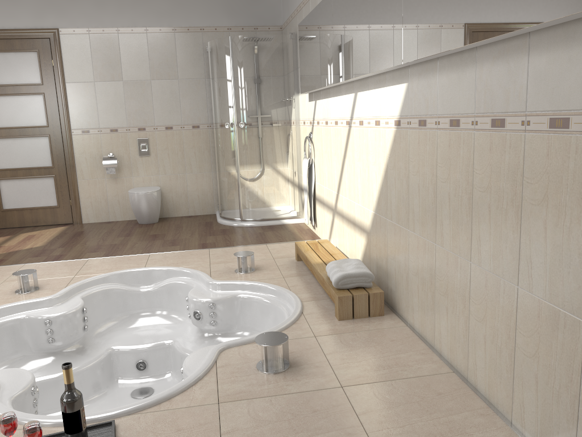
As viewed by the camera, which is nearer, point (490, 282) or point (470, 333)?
point (490, 282)

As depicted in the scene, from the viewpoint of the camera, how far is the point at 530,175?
1565mm

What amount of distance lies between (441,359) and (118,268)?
8.56 ft

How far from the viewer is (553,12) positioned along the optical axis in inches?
50.9

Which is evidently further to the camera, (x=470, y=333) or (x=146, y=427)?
(x=470, y=333)

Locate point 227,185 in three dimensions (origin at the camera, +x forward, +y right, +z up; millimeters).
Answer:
(5325, -676, 351)

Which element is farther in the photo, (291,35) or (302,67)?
(291,35)

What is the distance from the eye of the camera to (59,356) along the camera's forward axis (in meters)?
3.24

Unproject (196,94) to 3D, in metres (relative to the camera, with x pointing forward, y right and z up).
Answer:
(5.77, -1.08, 1.41)

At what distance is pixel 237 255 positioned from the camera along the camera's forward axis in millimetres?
3646

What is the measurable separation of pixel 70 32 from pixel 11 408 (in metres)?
4.51

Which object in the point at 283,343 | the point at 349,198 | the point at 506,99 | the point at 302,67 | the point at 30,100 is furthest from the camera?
the point at 30,100

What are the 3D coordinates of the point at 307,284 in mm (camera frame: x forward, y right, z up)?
(3337, 111, -438)

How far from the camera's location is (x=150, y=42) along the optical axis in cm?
558

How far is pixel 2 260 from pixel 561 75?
14.4 feet

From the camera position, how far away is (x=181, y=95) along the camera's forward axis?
18.8ft

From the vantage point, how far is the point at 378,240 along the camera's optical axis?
302cm

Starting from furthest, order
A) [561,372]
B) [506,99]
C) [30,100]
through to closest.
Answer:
[30,100], [506,99], [561,372]

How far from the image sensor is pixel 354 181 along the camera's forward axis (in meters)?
3.43

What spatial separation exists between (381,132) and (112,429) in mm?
1981

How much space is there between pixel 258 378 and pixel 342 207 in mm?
1872

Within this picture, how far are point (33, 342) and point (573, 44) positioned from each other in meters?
3.24

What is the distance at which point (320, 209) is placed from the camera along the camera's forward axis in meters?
4.53
